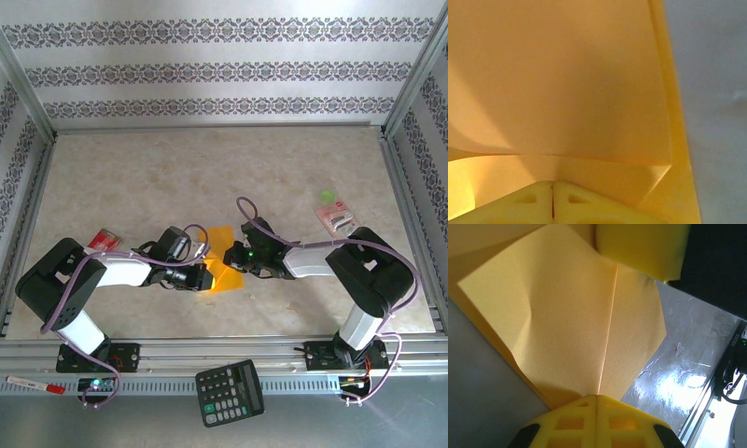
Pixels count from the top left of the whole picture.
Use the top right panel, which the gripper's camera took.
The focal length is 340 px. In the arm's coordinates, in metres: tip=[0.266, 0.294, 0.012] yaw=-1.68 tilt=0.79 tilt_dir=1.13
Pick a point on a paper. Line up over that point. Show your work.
Paper: pixel (533, 18)
Where the gripper would land: (557, 195)
Error right in the picture ≈ -0.007 m
Error up in the picture ≈ 0.049 m
Picture right, in the arm's axes = (cos(yaw), sin(yaw)) = (cos(-1.68), sin(-1.68)) = (-0.109, -0.994)
Picture up, in the arm's axes = (-sin(yaw), cos(yaw)) = (0.994, -0.109)
Move = error right · picture right + error up · picture up = -0.007 · (-0.109, -0.994) + 0.049 · (0.994, -0.109) = (0.049, 0.002) m
Goal = tip + move = (0.266, 0.294) + (0.049, 0.002) = (0.315, 0.296) m
Length of the move = √(0.049² + 0.002²) = 0.049 m
Lined up to begin with (within 0.02 m)? 0.049 ≥ 0.02, so no
